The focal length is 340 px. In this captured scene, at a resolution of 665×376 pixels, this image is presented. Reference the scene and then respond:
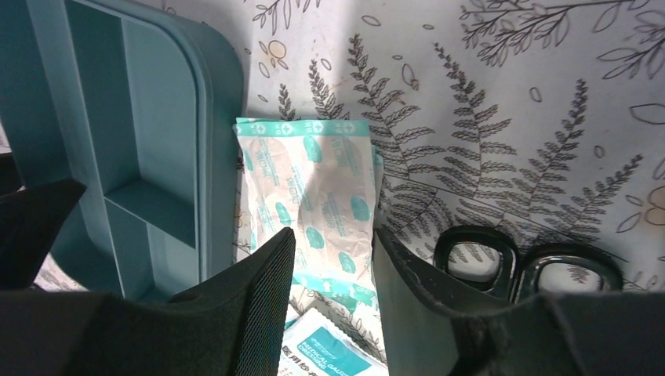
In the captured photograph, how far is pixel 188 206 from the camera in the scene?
19.8 centimetres

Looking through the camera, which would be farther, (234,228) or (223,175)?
(234,228)

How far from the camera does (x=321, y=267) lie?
0.17 m

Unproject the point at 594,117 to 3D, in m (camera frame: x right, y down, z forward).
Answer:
(0.077, -0.022, 0.099)

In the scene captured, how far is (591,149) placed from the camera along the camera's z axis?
0.338 ft

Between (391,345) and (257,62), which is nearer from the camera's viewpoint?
(391,345)

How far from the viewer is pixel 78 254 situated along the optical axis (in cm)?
27.7

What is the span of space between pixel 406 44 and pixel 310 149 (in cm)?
5.4

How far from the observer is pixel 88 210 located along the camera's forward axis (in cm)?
26.3

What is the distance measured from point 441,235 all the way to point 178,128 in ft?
0.46

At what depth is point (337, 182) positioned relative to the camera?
0.14 meters

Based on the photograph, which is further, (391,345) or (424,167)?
(424,167)

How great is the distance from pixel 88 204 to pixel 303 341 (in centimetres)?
19.8

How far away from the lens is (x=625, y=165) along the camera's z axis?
101 millimetres

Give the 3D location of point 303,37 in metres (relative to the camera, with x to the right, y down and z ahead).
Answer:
(-0.012, -0.058, 0.128)

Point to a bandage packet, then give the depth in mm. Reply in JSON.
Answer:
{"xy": [314, 188], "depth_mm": 148}

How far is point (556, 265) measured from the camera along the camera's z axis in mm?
122

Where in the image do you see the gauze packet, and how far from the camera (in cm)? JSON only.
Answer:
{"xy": [328, 351], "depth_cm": 19.3}
